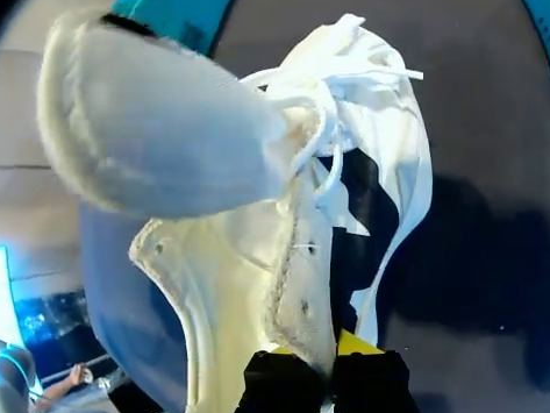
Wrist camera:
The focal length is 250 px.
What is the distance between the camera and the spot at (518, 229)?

11.8 centimeters

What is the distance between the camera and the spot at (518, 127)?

11.8 centimeters

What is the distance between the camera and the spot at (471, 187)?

14.1 centimeters

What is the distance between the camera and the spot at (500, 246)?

12.5 centimeters

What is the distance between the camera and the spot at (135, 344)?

40.4 centimeters

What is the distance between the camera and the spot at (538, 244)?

10.5 centimeters

